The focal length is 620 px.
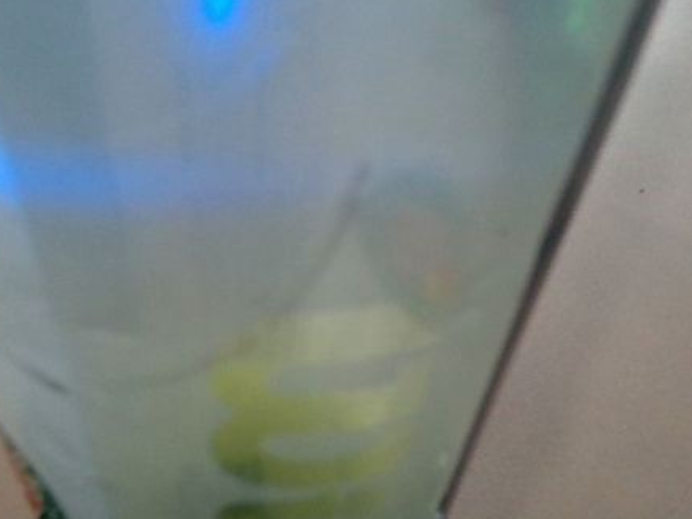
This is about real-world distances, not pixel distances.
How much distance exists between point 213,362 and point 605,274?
30.4cm

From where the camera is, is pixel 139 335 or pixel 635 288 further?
pixel 635 288

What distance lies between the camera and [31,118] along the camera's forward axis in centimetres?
6.0

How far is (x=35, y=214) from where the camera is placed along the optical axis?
0.208 feet

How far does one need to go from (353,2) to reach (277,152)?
0.016 metres

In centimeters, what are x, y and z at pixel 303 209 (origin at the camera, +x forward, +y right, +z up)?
(6.9, -0.5, 0.5)

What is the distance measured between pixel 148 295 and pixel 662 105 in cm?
54.7

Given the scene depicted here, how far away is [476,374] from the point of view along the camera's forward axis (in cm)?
15.4

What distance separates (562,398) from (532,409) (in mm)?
16

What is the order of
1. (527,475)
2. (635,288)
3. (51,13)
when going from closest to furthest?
(51,13)
(527,475)
(635,288)

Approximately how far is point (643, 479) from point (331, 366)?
0.209 meters

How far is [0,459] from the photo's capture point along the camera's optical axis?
7.83 inches

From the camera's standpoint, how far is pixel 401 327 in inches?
3.13

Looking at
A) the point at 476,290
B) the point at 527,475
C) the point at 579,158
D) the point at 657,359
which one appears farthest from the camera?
the point at 579,158

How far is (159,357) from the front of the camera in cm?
7.0

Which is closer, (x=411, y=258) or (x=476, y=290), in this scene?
(x=411, y=258)

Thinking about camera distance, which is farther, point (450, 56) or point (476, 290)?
point (476, 290)

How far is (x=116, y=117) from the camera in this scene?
0.061 m

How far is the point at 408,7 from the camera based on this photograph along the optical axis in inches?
2.63

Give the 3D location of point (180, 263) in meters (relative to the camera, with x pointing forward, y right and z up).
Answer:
(0.067, -0.018, 0.000)

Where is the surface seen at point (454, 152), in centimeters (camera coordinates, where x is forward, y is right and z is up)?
(7.7, 1.3, 1.3)

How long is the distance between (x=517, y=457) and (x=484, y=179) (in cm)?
17.7

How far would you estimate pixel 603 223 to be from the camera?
0.375m
